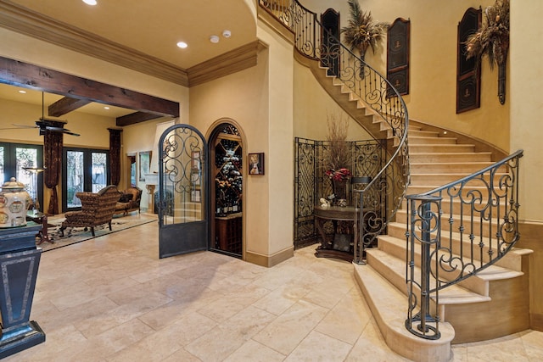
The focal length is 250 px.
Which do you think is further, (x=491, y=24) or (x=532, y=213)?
(x=491, y=24)

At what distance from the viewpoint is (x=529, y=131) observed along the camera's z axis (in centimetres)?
228

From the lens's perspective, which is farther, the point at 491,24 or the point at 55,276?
the point at 491,24

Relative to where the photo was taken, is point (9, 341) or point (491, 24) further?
point (491, 24)

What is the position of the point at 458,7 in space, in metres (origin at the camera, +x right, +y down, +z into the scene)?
(4.00, -3.72, 5.29)

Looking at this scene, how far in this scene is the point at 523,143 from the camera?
7.59 ft

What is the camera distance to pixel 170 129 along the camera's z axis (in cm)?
419

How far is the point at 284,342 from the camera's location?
207 cm

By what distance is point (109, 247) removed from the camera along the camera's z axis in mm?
4945

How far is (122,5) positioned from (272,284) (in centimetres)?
385

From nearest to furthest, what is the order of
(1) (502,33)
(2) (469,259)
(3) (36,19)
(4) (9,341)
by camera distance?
(4) (9,341) → (2) (469,259) → (3) (36,19) → (1) (502,33)

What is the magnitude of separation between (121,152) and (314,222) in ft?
28.6

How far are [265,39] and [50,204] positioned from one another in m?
9.41

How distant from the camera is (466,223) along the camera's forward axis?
9.36ft

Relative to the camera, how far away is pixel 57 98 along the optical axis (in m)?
7.49

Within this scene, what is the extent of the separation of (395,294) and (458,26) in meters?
5.89

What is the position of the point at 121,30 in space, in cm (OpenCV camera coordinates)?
(-209, -210, 346)

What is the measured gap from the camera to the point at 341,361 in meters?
1.86

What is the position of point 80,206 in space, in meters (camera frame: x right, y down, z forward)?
(-7.33, 0.97, 9.48)

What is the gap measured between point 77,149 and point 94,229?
4.61 metres

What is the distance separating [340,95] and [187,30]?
10.6ft

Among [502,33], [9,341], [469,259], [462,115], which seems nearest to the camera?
[9,341]

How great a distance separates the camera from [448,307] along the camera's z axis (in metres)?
2.05
